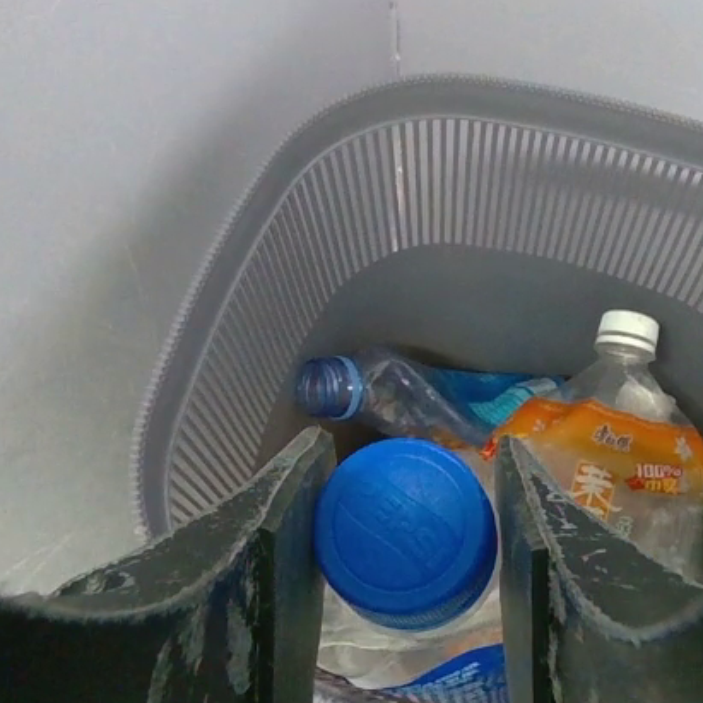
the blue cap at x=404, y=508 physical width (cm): 3
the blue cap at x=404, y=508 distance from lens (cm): 12
